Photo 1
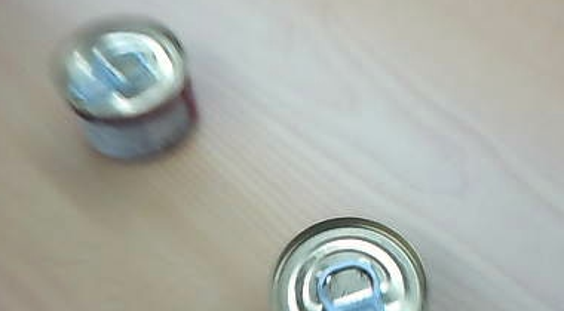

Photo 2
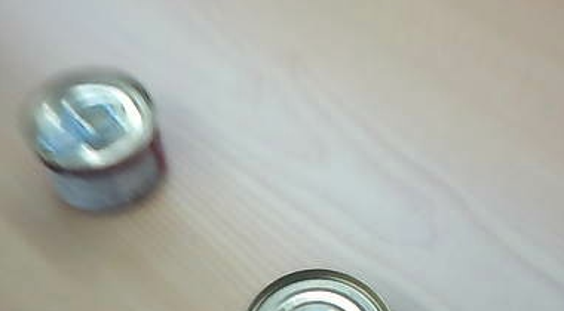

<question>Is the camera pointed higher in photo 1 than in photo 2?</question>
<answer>no</answer>
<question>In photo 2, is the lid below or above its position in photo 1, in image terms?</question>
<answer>below</answer>
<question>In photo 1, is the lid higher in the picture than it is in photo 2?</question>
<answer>yes</answer>
